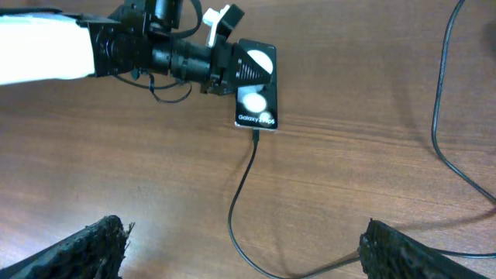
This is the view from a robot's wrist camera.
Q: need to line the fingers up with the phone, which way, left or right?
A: It's right for the phone.
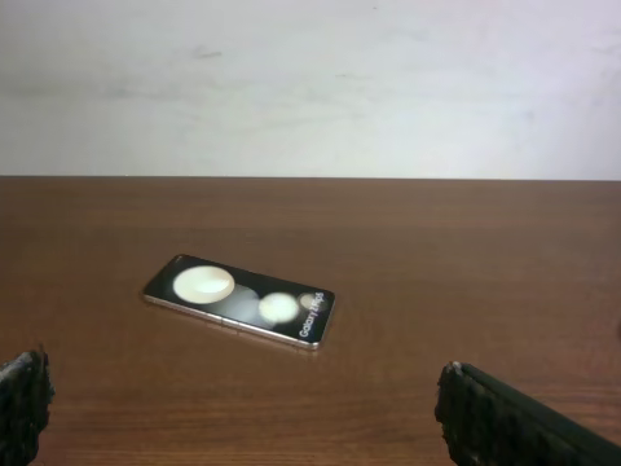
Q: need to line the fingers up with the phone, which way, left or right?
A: It's right for the phone.
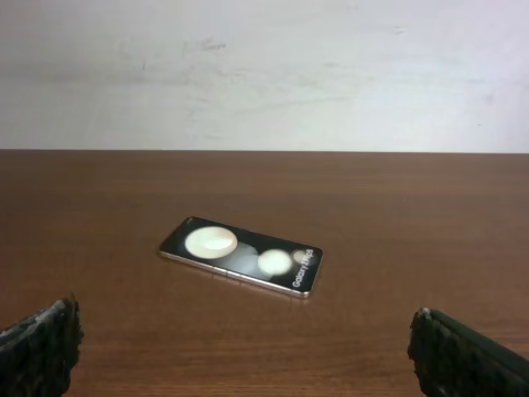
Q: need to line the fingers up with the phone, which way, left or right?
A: It's right for the phone.
